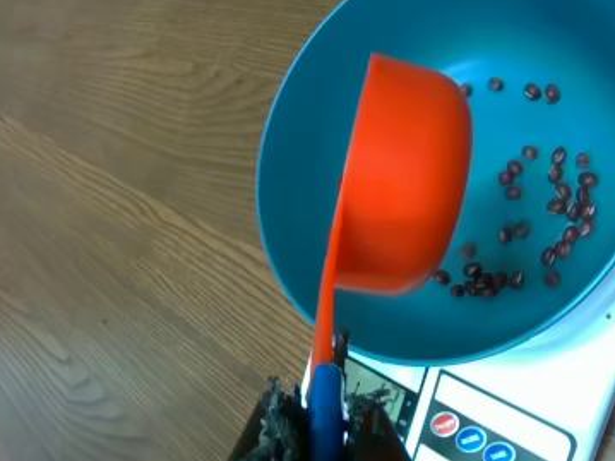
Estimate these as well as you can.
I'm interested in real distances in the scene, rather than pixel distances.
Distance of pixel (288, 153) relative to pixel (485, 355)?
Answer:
Somewhere around 13.5 centimeters.
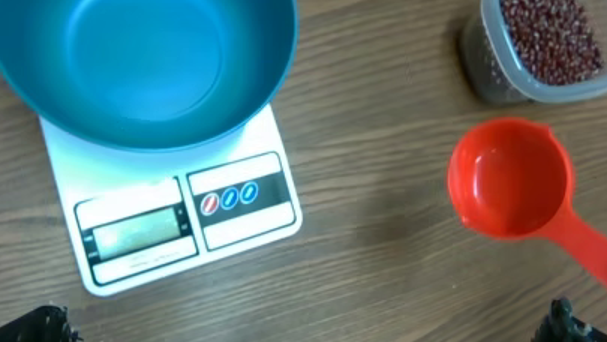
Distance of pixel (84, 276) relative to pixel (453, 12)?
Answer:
Somewhere around 38.6 centimeters.
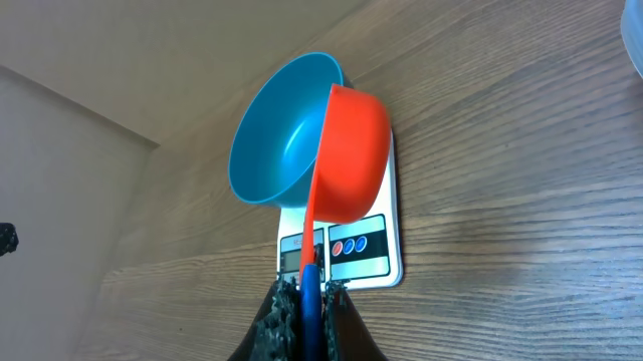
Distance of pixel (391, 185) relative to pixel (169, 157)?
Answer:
Somewhere around 73.3 centimeters.
